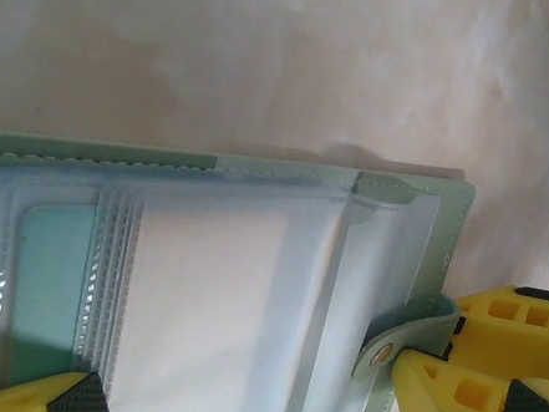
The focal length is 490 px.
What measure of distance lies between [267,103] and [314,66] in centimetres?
1.5

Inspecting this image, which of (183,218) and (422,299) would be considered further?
(422,299)

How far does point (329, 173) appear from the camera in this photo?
125 millimetres

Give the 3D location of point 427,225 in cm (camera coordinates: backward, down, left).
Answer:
(-15.6, 0.6, -4.9)

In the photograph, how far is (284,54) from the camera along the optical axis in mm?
106

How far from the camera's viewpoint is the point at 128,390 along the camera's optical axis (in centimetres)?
10.1

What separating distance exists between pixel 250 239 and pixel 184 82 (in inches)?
1.41

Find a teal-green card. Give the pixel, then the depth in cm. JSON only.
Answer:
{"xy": [47, 279], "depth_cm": 8.4}

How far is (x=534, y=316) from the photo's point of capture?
0.17 metres

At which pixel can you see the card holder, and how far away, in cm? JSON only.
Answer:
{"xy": [408, 198], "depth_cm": 14.2}

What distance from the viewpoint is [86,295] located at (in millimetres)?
89

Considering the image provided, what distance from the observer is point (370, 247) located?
5.27 inches

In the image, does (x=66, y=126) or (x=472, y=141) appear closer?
(x=66, y=126)

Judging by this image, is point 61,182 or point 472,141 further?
point 472,141

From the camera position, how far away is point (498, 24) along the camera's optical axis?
0.485 feet

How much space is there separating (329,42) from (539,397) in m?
0.08

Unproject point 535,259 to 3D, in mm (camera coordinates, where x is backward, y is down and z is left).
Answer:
(-236, 27, -130)

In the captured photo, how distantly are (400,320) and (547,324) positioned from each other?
53 millimetres

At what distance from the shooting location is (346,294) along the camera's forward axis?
0.13 metres
